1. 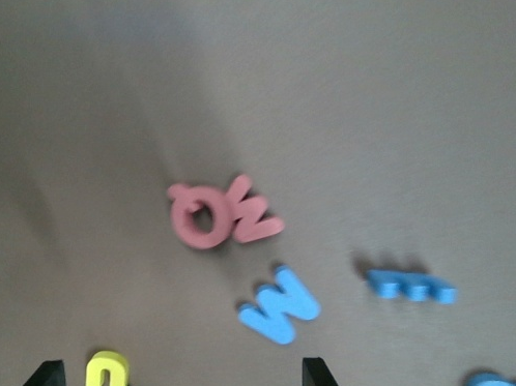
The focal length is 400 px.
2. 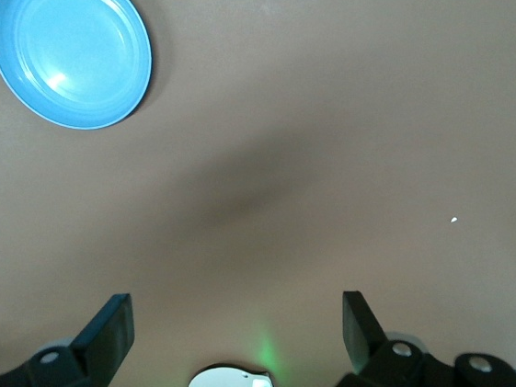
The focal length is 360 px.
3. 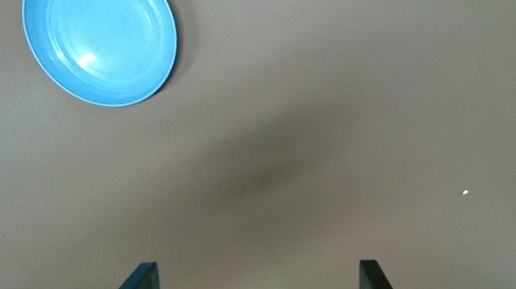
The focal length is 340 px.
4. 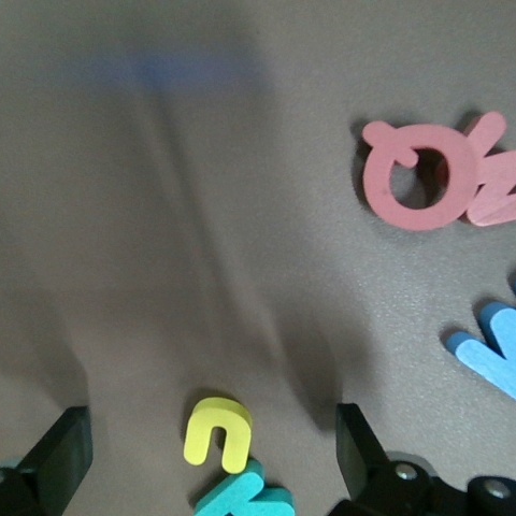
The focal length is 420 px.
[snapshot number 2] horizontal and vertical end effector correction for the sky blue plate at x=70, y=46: 23.2cm to the left / 18.1cm up
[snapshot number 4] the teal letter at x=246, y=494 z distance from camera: 15.0cm
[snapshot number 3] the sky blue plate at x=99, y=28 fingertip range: 43.0cm
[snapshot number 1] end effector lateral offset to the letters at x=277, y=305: 4.6cm to the right
